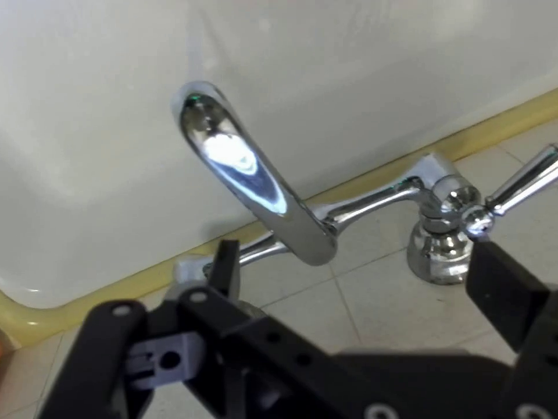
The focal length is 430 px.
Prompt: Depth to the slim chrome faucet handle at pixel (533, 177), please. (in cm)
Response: The depth is 26.5 centimetres.

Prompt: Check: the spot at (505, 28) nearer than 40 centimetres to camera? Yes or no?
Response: No.

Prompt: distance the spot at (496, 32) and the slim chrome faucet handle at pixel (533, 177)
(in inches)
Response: Close to 13.9 inches.

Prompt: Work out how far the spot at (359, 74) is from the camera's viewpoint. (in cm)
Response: Looks like 58.7 centimetres.

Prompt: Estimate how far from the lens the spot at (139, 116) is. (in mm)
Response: Roughly 577 millimetres.

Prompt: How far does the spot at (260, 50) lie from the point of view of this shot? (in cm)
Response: It's about 55.7 centimetres away.

